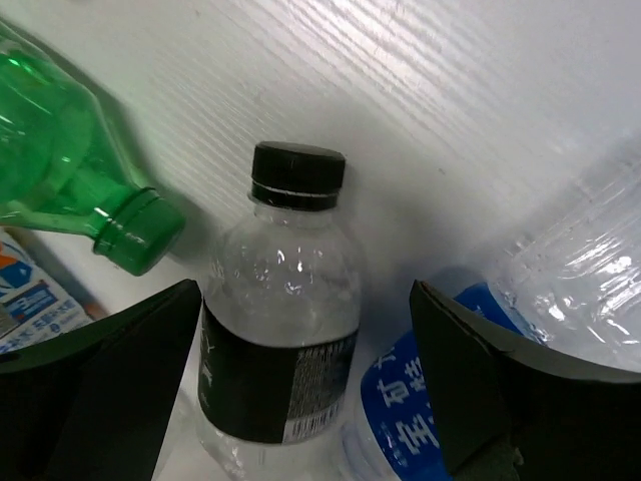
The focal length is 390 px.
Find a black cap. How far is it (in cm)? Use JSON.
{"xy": [294, 175], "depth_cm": 12.8}
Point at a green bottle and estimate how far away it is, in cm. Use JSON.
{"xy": [65, 174], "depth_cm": 13.2}
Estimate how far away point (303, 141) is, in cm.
16.4
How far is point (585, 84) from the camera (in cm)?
14.8
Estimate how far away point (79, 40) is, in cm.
15.7
